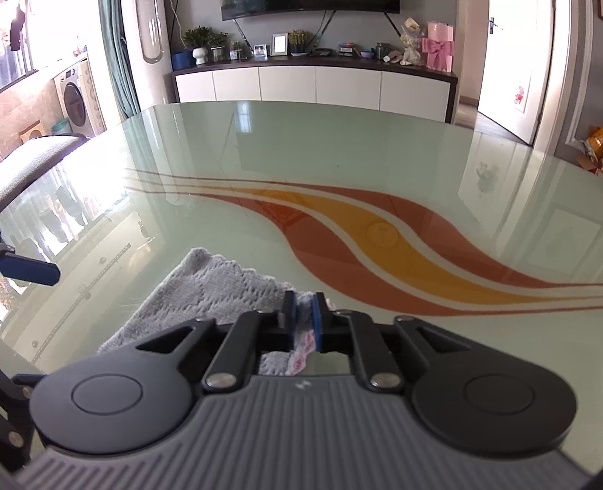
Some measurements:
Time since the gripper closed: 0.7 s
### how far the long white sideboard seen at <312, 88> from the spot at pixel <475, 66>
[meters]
1.796 m.

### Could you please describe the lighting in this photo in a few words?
Bright daylight with glossy reflections

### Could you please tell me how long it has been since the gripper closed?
It has been 0.7 s since the gripper closed.

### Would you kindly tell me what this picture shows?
A black gripper holds a grey cloth over a glossy pale green table with a red and orange wave design, with a low cabinet and a screen in the background.

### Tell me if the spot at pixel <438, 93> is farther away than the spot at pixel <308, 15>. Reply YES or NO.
NO.

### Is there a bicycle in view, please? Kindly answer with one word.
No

